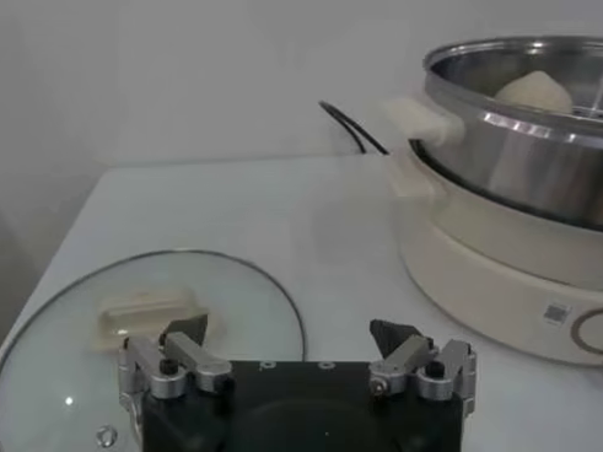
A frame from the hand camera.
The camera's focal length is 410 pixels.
Measured from the camera, the surface at column 588, row 308 is 0.342m away.
From the lens, the surface at column 548, row 375 is about 0.378m away.
The surface at column 98, row 235 has a depth from the camera of 0.516m.
The surface at column 490, row 141 is at a depth of 0.322m.
Taking depth into account, the surface at column 490, row 141 and the surface at column 81, row 246 are 0.471m apart.
Of the surface at column 502, row 25 and the surface at column 81, row 246, the more remote from the camera is the surface at column 502, row 25.
The camera is separated from the surface at column 183, row 285 by 0.438m.
